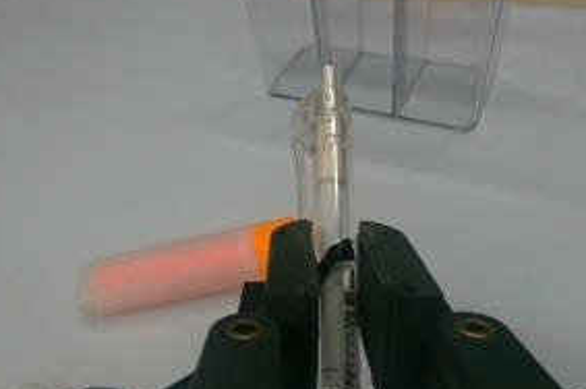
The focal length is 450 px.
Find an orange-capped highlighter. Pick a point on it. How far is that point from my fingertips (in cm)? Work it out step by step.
Where the fingertips would meet: pixel (330, 259), depth ≈ 11.2 cm
Orange-capped highlighter: pixel (203, 265), depth ≈ 19.0 cm
Ahead = object depth − fingertip depth = 19.0 − 11.2 = 7.8 cm
Right of the fingertips ≈ -4.7 cm
Down from the fingertips ≈ 0.7 cm
Straight-line distance = √(ahead² + right² + down²) = √(7.8² + (-4.7)² + 0.7²) = 9.1 cm
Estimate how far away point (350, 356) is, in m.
0.095
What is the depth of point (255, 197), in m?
0.231
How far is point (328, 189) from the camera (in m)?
0.113
